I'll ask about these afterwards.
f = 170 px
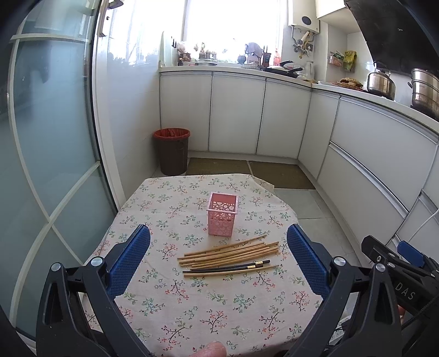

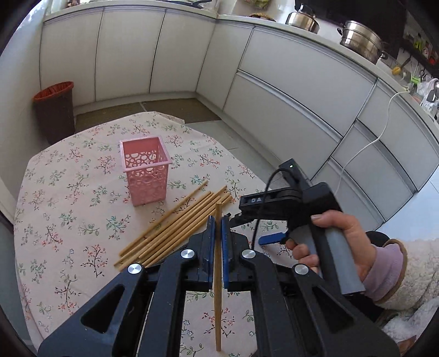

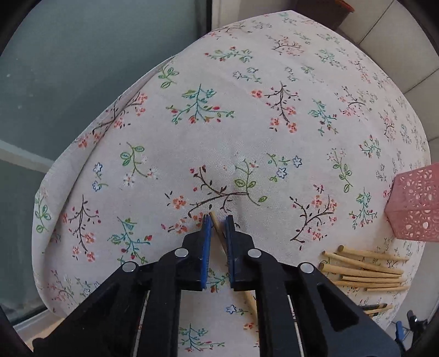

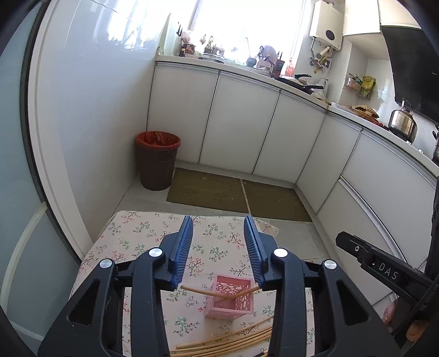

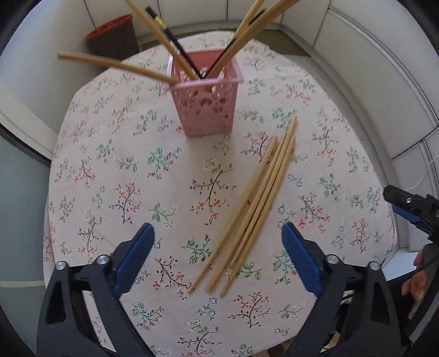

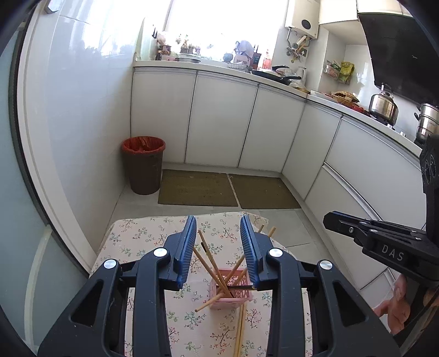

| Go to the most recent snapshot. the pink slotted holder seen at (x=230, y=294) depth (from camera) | 29.9 cm |
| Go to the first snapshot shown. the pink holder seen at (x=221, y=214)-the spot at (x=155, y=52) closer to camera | the pink holder seen at (x=221, y=214) |
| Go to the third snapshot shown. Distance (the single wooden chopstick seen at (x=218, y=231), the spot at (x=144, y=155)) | 8.5 cm |
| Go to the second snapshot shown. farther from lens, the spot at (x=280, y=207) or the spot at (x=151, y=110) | the spot at (x=151, y=110) |
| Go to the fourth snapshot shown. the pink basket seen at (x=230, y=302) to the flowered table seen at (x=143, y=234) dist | 28.9 cm |
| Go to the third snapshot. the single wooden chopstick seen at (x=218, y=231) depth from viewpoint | 12.4 cm |
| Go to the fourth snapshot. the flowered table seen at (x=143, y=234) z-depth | 41.8 cm |
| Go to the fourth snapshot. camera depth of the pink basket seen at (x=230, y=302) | 29.1 cm |
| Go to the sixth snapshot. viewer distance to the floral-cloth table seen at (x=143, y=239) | 44.1 cm |
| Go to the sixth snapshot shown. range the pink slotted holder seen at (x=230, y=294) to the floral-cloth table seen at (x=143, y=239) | 29.3 cm |
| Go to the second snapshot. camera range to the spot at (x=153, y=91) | 106.9 cm |
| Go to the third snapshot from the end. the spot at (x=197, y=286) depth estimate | 33.7 cm |
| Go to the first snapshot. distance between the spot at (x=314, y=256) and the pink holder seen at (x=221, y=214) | 35.5 cm |
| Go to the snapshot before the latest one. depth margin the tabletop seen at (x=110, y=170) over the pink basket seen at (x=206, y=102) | 5.0 cm |
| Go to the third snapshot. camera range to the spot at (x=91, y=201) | 11.6 cm |
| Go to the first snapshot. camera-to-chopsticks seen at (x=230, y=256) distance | 40.2 cm |
